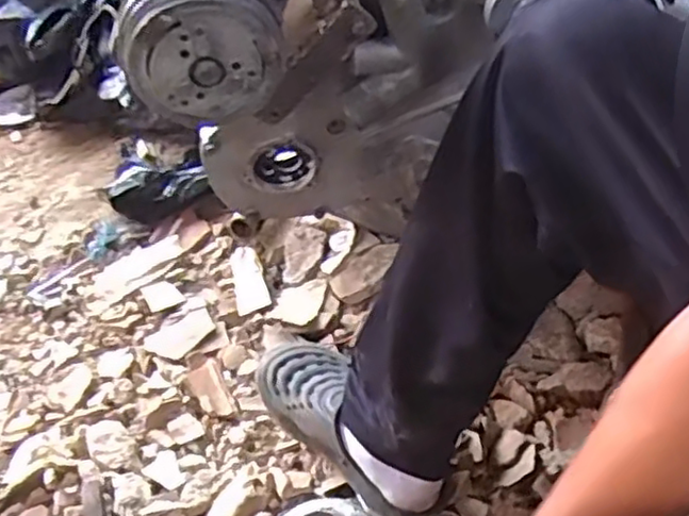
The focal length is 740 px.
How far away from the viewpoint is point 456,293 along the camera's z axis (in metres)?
0.596

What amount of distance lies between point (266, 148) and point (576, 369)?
444 mm

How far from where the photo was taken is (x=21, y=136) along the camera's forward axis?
142.0 cm

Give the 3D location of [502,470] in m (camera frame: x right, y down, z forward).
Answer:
(0.179, 0.241, 0.803)

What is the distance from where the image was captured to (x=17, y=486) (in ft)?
2.764

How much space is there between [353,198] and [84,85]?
72.5 centimetres

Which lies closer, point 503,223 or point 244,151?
point 503,223

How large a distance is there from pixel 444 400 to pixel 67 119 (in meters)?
1.018

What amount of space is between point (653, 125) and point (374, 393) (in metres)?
0.362

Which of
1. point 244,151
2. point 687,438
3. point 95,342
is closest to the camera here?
point 687,438

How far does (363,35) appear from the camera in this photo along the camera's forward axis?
683 mm

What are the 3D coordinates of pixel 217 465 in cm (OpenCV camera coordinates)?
(-15.0, 25.0, 86.7)

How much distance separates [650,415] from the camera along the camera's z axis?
410 mm

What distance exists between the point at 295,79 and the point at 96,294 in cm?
54.8

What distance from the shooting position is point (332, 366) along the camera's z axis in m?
0.854

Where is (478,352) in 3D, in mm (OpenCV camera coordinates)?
(118, 83, 629)

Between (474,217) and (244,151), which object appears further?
(244,151)

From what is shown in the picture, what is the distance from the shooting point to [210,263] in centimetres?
112.4

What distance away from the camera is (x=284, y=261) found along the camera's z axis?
3.613 ft

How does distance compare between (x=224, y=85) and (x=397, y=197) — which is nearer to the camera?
(x=224, y=85)

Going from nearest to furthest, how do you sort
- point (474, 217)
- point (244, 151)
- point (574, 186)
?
point (574, 186) < point (474, 217) < point (244, 151)

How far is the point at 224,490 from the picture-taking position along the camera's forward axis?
83.1cm

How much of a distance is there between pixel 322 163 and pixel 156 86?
26.2cm
